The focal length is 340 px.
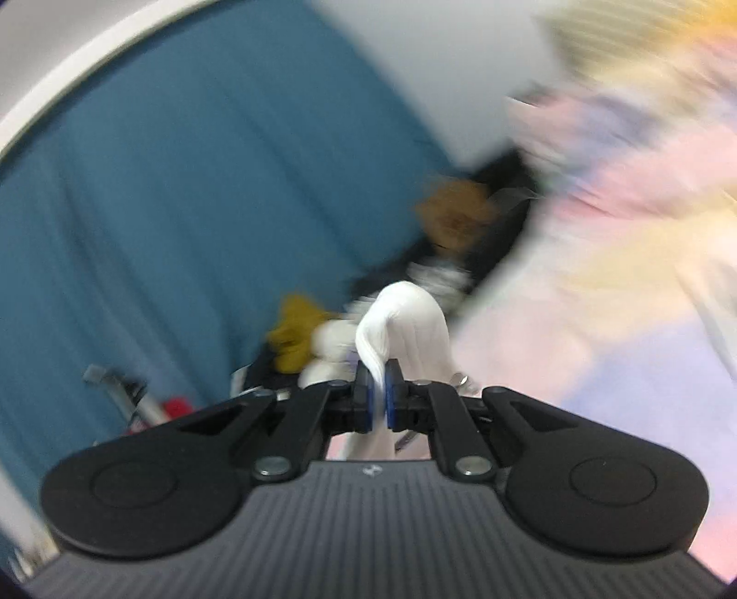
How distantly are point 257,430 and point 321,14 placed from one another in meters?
2.16

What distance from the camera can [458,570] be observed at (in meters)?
0.03

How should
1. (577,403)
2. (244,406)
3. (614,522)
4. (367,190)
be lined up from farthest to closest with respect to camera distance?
(367,190) → (577,403) → (244,406) → (614,522)

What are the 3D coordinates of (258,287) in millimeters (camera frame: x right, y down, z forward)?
(-512, -15, 1431)

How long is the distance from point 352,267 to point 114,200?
120.3 centimetres

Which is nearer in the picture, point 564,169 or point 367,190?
point 564,169

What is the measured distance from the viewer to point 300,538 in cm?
4.0

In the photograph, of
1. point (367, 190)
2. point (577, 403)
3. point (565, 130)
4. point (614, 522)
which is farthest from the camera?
point (367, 190)

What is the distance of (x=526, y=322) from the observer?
45.2 cm

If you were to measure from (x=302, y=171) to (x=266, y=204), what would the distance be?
230 mm

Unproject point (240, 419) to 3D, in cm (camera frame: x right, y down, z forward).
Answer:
(-3.2, 3.0, 7.3)

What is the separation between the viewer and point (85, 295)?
46.26 inches

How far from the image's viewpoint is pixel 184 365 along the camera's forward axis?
1315 millimetres

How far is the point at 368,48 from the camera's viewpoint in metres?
1.51

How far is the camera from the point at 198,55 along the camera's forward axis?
1295 millimetres

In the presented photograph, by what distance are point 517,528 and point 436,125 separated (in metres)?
1.85

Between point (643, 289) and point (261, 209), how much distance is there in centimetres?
144.2

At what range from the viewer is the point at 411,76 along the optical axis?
147.9 cm

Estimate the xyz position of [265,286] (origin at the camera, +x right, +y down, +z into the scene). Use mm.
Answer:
(-483, -21, 1441)

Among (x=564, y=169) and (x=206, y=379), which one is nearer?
(x=564, y=169)

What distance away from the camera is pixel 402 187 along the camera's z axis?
1.63 meters

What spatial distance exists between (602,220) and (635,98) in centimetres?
31.4

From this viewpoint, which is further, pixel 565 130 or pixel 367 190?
pixel 367 190
